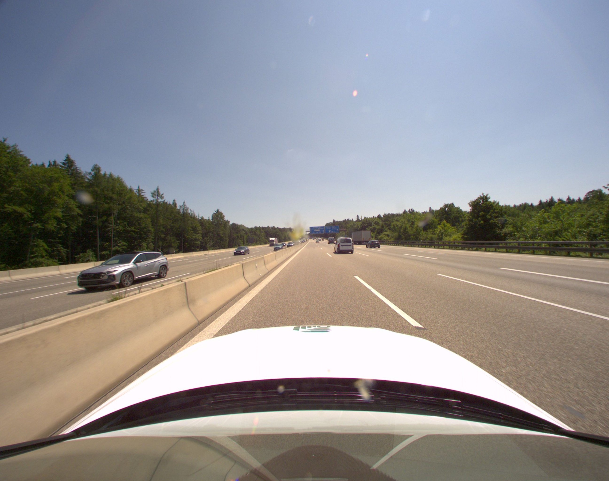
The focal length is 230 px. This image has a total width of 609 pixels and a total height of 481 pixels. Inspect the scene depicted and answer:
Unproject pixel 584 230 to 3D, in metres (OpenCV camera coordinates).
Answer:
(25.50, -0.80, 21.07)

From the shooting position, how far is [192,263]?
2607cm

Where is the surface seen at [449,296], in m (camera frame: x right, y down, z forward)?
(3.67, 1.47, 5.93)

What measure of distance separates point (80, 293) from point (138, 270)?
7.53 ft

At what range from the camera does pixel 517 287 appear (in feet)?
22.1

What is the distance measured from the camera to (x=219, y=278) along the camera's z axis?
5.75m

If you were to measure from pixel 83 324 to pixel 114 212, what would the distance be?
7816 cm

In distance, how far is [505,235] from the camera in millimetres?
30520

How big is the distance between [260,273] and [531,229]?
32.3 metres

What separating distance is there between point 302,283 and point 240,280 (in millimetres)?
2156

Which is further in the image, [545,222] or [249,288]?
[545,222]

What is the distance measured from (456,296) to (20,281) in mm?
29805

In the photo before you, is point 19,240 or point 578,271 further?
point 19,240

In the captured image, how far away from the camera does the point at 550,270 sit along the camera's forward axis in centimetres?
980

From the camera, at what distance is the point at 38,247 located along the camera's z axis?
135 ft

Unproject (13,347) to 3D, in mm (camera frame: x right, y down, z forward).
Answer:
(-2319, 837, 1787)

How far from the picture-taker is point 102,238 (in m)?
64.4

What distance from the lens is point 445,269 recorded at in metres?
11.1

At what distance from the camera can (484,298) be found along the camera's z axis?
5.66 metres

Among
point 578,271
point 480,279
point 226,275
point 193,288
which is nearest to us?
point 193,288

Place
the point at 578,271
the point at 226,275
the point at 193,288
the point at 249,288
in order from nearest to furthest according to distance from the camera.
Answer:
the point at 193,288, the point at 226,275, the point at 249,288, the point at 578,271

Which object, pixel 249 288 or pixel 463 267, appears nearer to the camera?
pixel 249 288

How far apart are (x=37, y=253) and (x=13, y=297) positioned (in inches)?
1821
